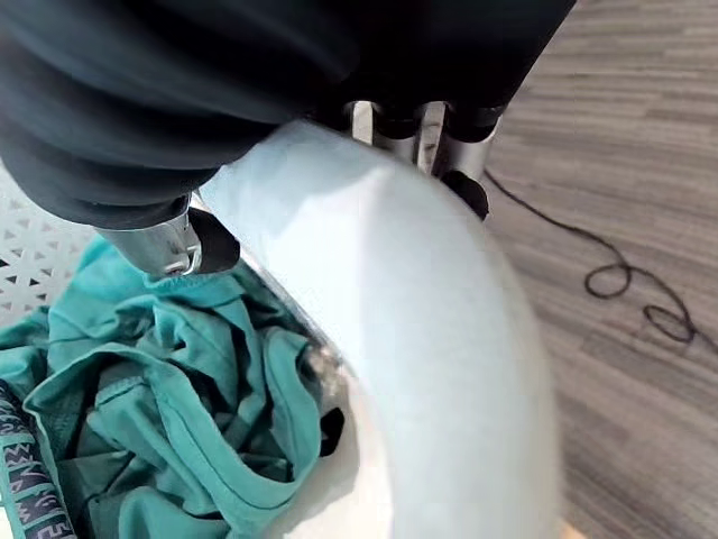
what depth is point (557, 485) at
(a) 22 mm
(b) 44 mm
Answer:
(b)
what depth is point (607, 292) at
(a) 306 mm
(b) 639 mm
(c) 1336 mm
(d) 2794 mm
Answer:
(b)
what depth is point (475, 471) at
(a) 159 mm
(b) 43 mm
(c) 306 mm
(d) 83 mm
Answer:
(b)
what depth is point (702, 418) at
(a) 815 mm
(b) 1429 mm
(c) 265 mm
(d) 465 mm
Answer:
(d)
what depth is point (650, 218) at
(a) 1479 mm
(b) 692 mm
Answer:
(b)
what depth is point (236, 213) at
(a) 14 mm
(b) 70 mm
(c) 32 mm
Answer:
(b)
